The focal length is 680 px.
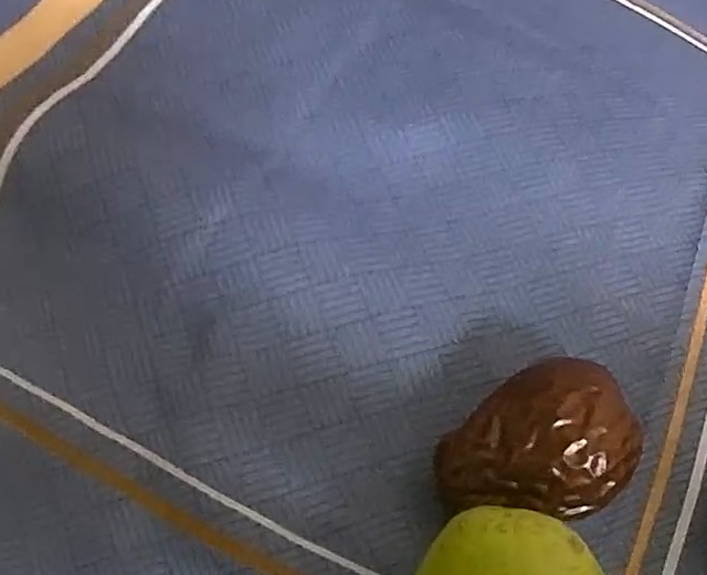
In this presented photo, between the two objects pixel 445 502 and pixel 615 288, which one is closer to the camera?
pixel 445 502

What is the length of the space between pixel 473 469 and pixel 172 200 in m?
0.100

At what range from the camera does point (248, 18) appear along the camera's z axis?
0.667 feet

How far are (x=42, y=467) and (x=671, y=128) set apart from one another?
0.202 m

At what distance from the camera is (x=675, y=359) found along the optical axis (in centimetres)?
16.1

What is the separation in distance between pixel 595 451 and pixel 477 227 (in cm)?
7.0

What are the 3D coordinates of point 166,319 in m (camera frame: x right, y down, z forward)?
(-0.044, 0.006, 0.155)

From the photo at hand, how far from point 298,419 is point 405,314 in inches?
1.40

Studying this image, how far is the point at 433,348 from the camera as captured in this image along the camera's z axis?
0.514 feet

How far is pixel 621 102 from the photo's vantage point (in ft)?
0.666

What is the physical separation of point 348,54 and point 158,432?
12.1 cm

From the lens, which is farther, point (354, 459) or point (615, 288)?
point (615, 288)

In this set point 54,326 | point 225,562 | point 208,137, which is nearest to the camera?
point 225,562

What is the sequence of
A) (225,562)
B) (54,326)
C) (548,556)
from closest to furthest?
1. (548,556)
2. (225,562)
3. (54,326)

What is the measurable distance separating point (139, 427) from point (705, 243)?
159 mm

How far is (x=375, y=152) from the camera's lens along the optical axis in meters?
0.182

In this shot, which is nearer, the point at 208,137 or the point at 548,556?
the point at 548,556

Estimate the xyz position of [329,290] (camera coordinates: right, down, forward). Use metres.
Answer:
(-0.006, 0.001, 0.161)

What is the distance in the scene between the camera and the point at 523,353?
0.518 feet

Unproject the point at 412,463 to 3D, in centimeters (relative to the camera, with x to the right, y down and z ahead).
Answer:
(1.3, 3.8, 14.4)

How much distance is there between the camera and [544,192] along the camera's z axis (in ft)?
0.594

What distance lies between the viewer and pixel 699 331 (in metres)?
0.166

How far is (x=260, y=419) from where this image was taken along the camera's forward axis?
14.6cm
